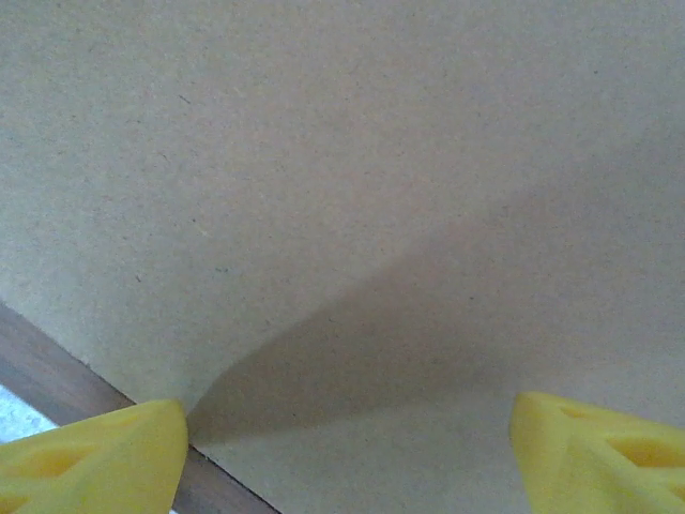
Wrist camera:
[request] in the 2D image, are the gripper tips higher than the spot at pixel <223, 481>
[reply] yes
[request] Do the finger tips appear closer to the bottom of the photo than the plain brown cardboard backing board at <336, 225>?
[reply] yes
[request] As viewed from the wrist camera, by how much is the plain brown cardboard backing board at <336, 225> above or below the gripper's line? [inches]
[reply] up by 1.3 in
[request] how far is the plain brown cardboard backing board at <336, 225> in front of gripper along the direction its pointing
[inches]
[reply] 1.4 in
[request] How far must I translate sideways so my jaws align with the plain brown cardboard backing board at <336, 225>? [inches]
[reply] left by 0.1 in
